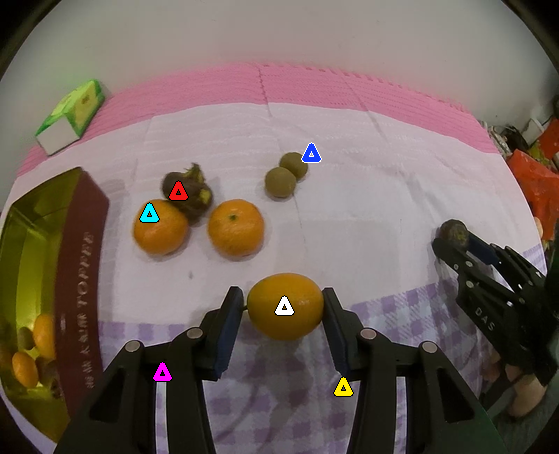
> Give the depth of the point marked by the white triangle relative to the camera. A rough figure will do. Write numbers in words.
ten centimetres
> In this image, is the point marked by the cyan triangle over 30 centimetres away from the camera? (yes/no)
no
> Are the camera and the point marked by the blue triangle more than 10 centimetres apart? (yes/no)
yes
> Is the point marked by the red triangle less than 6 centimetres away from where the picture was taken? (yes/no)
no
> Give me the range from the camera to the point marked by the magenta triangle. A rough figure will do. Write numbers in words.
six centimetres
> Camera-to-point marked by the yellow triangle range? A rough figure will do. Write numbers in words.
twelve centimetres
